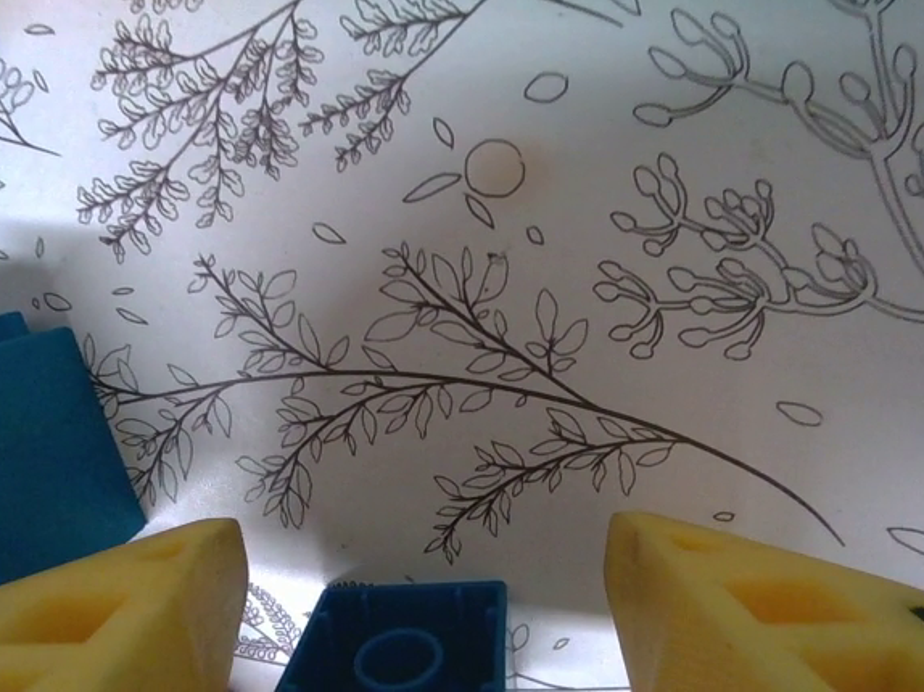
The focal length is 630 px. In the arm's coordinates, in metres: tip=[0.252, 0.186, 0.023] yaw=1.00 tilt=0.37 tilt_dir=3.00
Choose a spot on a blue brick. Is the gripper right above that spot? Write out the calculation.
Blue brick: pixel (401, 652)
Spot straight below the gripper: (436, 513)
Offset right in the picture ≈ -0.004 m
Offset up in the picture ≈ -0.018 m
Picture right, in the arm's axes = (cos(yaw), sin(yaw)) = (cos(1.00), sin(1.00)) = (0.540, 0.841)
Picture up, in the arm's axes = (-sin(yaw), cos(yaw)) = (-0.841, 0.540)
Move = offset right × picture right + offset up × picture up = -0.004 × (0.540, 0.841) + (-0.018) × (-0.841, 0.540) = (0.013, -0.013) m
New position = tip + move = (0.252, 0.186) + (0.013, -0.013) = (0.265, 0.173) m
Distance to move = √(0.013² + (-0.013)²) = 0.018 m
Lined up (within 0.02 m)? 0.018 < 0.02, so yes
